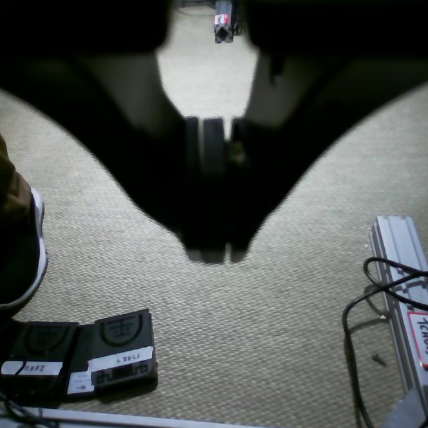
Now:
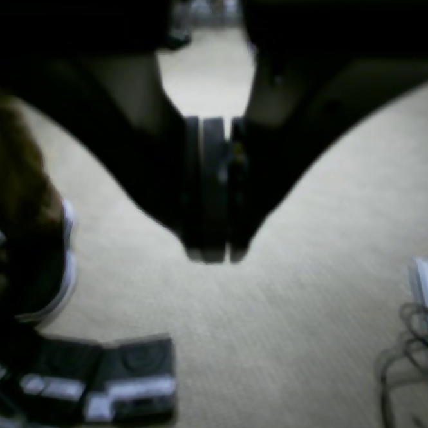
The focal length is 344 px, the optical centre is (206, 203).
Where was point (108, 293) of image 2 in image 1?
[84, 273]
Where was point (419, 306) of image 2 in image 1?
[379, 260]
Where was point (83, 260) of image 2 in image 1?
[56, 246]
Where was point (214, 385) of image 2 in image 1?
[193, 349]
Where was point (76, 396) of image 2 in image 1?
[55, 373]
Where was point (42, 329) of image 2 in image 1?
[20, 314]
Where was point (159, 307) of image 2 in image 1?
[136, 283]
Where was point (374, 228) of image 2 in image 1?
[338, 192]
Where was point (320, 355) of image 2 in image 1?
[291, 312]
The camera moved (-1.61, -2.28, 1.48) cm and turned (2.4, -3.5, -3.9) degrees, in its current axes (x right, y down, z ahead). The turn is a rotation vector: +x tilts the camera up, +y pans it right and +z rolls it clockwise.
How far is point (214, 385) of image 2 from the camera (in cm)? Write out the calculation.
Same point in image 1: (193, 349)
Lens distortion: small
Corrected for the turn = (193, 349) rotated by (-2.4, 3.5, 3.9) degrees = (203, 366)
Disparity in y = 366 - 385 = -19 px
Pixels from centre = 366 - 203 = 163 px
Depth = (focal length * move down - pixels from centre * move ahead) / disparity = (344 * (-2.28) - 163 * 1.48) / (-19) = (-784.32 - 241.24) / (-19) = -1025.56 / (-19) = 54.0 cm
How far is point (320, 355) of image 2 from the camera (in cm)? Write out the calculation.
Same point in image 1: (291, 312)
Lens distortion: small
Corrected for the turn = (291, 312) rotated by (-2.4, 3.5, 3.9) degrees = (307, 337)
Disparity in y = 337 - 355 = -18 px
Pixels from centre = 337 - 203 = 134 px
Depth = (focal length * move down - pixels from centre * move ahead) / disparity = (344 * (-2.28) - 134 * 1.48) / (-18) = (-784.32 - 198.32) / (-18) = -982.64 / (-18) = 54.6 cm
